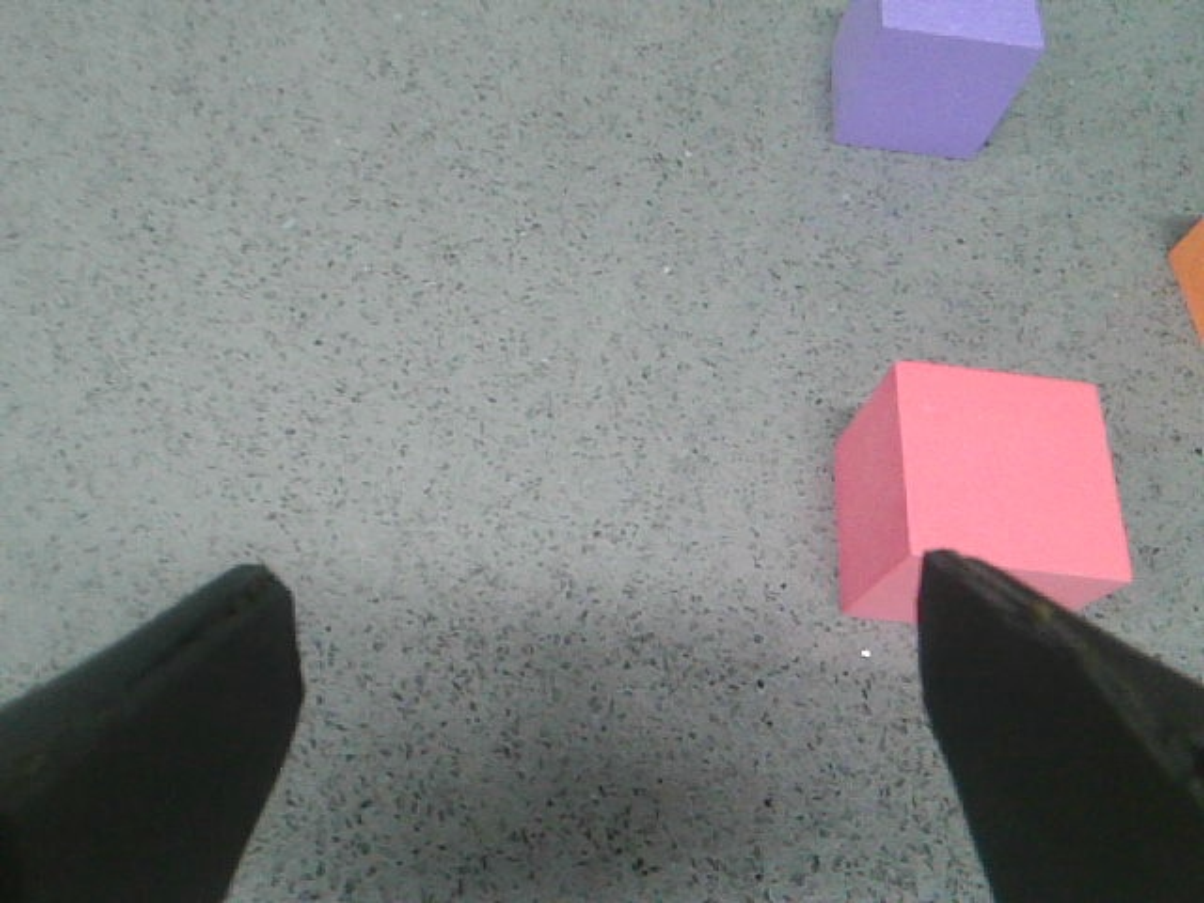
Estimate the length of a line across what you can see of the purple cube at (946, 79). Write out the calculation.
Physical size: about 7.5 cm
Endpoints: (832, 79), (1026, 79)
Apparent size = 1026 - 832 = 194 px
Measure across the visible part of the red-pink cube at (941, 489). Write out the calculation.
Physical size: about 8.0 cm
Endpoints: (836, 495), (1114, 481)
Apparent size = sqrt((1114 - 836)^2 + (495 - 481)^2) = 278 px
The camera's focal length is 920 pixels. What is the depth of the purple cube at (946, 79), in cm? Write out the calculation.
Depth = focal length * physical size / apparent size = 920 * 7.5 / 194 = 35.6 cm
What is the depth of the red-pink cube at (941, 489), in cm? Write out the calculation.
Depth = focal length * physical size / apparent size = 920 * 8.0 / 278 = 26.5 cm
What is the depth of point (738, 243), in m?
0.36
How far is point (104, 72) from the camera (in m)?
0.37
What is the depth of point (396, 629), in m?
0.28
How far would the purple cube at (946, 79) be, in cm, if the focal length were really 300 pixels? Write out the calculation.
Depth = focal length * physical size / apparent size = 300 * 7.5 / 194 = 11.6 cm
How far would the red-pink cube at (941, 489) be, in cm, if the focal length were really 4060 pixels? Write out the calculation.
Depth = focal length * physical size / apparent size = 4060 * 8.0 / 278 = 116.8 cm
